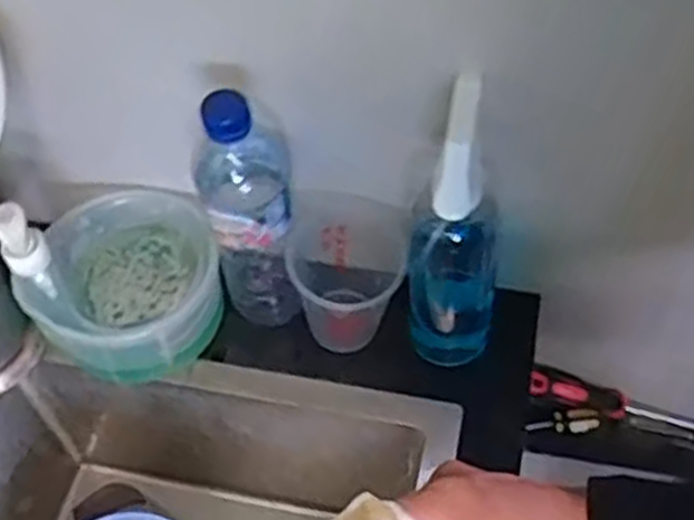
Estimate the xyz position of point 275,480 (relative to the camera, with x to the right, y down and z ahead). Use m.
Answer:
(-0.066, 0.202, 0.818)

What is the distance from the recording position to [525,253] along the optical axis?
700 millimetres

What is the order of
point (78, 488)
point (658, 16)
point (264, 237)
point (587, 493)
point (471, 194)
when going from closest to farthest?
point (658, 16), point (587, 493), point (471, 194), point (264, 237), point (78, 488)

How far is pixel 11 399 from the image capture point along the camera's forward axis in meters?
0.75

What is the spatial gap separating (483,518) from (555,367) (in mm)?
385

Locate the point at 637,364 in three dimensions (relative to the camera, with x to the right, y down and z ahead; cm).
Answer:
(26.2, 9.4, 80.2)

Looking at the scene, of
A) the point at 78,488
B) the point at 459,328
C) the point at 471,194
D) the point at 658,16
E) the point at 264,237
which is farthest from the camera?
the point at 78,488

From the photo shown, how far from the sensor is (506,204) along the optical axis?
0.65 m

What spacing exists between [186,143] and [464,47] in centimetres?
25.5

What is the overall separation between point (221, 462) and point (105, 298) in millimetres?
208

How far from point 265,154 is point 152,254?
0.15 metres

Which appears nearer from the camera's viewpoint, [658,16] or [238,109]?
[658,16]

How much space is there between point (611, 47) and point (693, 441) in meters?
0.53

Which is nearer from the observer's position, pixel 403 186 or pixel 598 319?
pixel 403 186

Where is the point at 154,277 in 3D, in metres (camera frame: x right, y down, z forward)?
(-0.152, 0.014, 0.709)

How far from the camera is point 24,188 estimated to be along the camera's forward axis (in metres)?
0.77

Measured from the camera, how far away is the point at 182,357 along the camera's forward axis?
702mm

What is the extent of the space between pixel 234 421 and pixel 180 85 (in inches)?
10.86

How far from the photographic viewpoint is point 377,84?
583 mm

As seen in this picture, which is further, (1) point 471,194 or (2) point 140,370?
(2) point 140,370

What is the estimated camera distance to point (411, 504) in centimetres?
47.0

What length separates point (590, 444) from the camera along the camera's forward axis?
86.8cm

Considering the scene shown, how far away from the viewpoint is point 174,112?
0.67 metres
